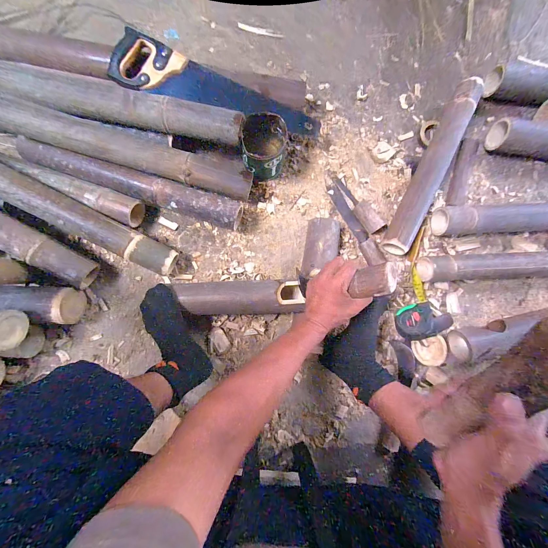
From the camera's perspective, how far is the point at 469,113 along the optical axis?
594 millimetres

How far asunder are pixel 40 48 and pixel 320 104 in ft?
2.241

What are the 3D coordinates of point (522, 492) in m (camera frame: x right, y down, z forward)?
(0.527, 0.463, 0.532)

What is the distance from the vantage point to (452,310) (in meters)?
0.627

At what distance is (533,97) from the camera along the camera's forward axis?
631mm

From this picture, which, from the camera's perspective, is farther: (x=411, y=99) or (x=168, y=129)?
(x=411, y=99)

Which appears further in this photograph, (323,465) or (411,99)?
(411,99)

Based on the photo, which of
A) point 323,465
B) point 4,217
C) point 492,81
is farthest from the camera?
point 492,81

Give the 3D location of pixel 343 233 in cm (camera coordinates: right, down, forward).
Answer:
(17.3, -10.1, 62.4)

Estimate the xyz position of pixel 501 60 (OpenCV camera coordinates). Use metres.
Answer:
(0.617, -0.580, 0.682)

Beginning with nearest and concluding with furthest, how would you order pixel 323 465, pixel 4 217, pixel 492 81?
pixel 4 217 → pixel 323 465 → pixel 492 81

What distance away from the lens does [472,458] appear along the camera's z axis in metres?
0.587

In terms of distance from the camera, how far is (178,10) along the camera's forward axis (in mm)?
632

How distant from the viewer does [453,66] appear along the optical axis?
679mm

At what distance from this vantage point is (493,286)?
2.111 ft

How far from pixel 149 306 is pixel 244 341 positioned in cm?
22.3

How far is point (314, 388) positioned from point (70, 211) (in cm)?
65.4

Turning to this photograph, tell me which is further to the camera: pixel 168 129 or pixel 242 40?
pixel 242 40

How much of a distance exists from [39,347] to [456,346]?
3.163 feet

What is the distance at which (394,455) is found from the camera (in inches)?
22.42

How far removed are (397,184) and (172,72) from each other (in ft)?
1.890

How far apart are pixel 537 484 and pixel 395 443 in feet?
0.883

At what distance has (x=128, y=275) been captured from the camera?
23.33 inches
